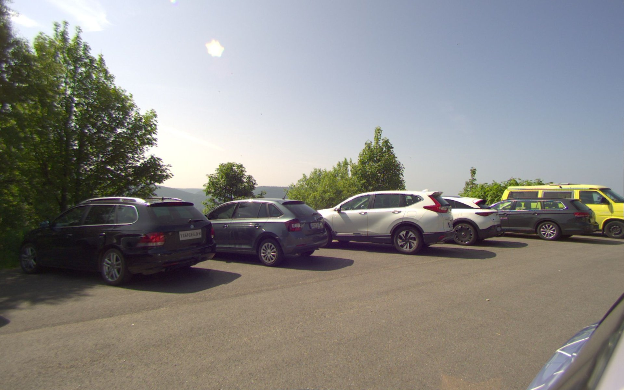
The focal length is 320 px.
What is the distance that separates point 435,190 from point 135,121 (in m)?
13.7

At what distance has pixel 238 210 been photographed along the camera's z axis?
25.1 ft

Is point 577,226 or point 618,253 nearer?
point 618,253

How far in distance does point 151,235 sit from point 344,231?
5.47 metres

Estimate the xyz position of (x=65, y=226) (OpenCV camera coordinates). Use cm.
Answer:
(-466, 66, 622)

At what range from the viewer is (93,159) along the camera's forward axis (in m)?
13.9

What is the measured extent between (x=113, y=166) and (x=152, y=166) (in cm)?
239

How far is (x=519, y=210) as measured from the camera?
11855 millimetres

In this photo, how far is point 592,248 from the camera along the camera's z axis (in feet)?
30.4

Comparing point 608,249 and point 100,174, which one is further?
point 100,174

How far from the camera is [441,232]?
8021 millimetres

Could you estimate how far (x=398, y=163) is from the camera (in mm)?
17416

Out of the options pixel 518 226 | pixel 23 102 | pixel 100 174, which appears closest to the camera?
pixel 23 102

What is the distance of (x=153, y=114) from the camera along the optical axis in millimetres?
15498

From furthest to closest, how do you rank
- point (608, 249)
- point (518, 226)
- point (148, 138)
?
point (148, 138) → point (518, 226) → point (608, 249)

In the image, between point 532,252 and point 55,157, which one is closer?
point 532,252

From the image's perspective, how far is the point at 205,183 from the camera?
20.1 metres

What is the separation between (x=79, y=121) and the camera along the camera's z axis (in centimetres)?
1248

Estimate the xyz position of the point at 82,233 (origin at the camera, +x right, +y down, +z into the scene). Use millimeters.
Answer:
(-4157, 755, 5952)

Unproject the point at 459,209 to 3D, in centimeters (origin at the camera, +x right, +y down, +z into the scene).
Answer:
(479, 56, 1018)

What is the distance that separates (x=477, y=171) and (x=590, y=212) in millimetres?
13939

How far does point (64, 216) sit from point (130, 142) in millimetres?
10150

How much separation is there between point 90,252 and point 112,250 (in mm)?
607
